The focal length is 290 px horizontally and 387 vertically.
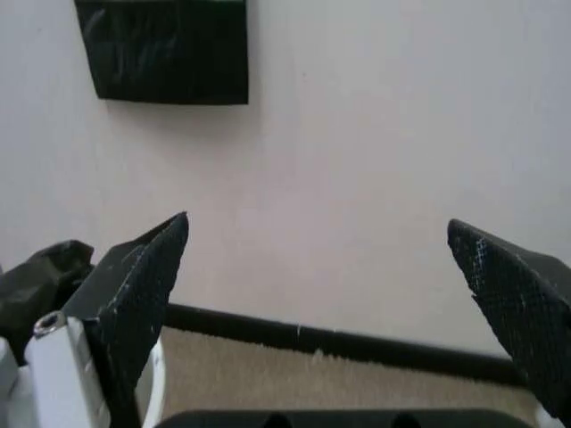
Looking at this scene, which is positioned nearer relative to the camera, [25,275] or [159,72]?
[25,275]

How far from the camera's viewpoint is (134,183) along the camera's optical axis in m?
0.60

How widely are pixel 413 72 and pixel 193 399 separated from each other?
0.59 m

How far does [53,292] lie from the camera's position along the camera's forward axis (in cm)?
28.9

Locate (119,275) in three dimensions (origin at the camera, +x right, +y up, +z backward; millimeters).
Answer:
(-45, -12, -78)

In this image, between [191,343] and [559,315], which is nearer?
[559,315]

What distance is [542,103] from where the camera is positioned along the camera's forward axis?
41.9 centimetres

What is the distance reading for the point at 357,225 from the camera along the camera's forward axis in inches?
21.11

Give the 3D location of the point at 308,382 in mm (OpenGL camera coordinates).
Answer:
(53, -260, -600)

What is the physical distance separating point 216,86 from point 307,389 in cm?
46.6

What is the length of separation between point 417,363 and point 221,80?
56.7 centimetres

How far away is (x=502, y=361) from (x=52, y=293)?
745mm

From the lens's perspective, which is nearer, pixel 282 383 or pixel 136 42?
pixel 136 42

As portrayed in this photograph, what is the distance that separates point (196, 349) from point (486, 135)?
25.25 inches

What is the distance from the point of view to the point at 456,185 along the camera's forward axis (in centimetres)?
47.9

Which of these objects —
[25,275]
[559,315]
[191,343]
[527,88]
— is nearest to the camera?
[559,315]

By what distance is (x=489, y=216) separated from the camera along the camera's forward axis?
48.4 cm

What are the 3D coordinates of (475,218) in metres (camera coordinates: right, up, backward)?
(0.329, -0.002, -0.490)

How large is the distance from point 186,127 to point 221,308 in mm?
310

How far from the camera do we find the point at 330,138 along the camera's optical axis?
1.623ft

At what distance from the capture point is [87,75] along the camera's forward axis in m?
0.54

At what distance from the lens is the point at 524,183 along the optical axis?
0.46 metres

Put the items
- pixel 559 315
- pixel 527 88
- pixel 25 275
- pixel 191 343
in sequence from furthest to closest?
pixel 191 343 → pixel 527 88 → pixel 25 275 → pixel 559 315
